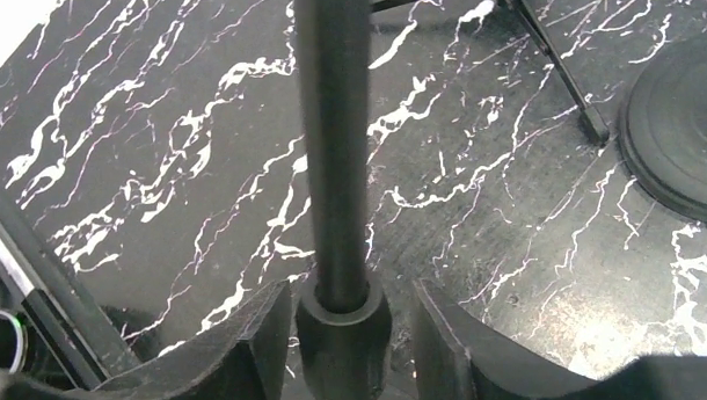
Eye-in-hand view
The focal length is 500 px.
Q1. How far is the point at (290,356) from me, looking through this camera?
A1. 12.5 inches

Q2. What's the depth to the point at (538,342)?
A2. 10.9 inches

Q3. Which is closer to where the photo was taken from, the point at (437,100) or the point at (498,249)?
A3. The point at (498,249)

